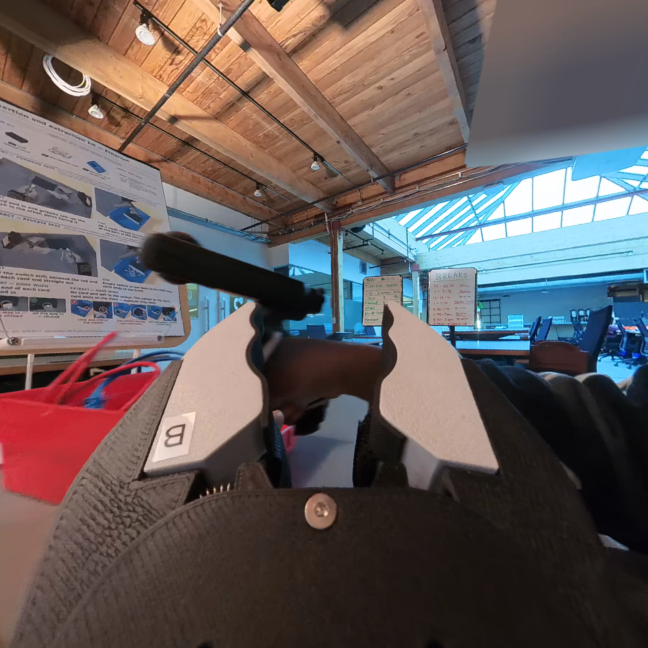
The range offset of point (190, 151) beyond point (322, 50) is 1.3 metres.
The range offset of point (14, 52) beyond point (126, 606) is 2.4 metres.
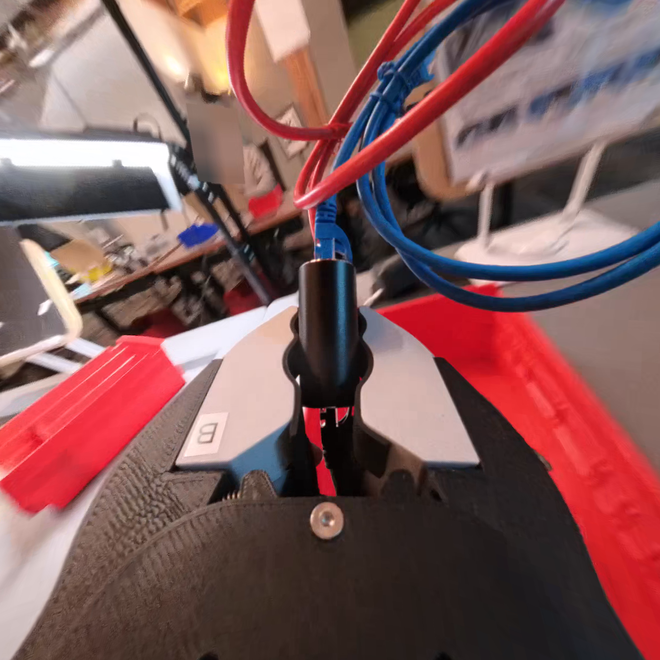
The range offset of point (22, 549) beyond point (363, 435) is 0.3 metres.
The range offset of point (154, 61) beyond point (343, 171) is 3.4 metres.
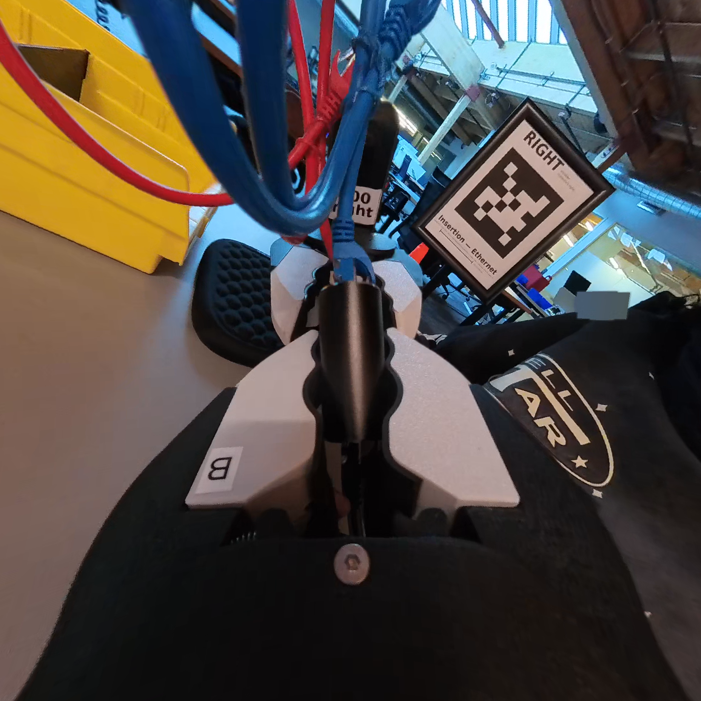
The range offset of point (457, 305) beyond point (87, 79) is 3.7 metres.
